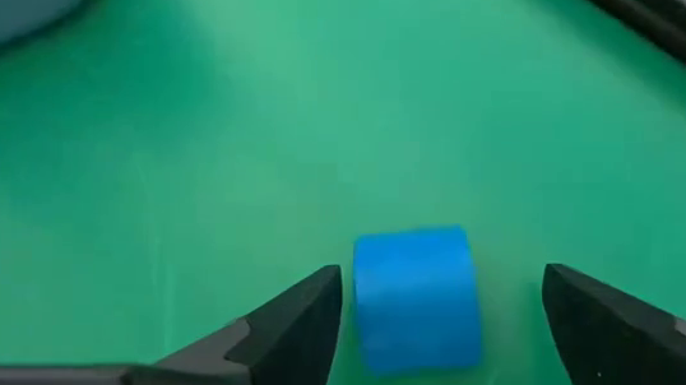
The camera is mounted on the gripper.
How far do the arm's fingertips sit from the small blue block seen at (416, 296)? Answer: about 1.0 cm
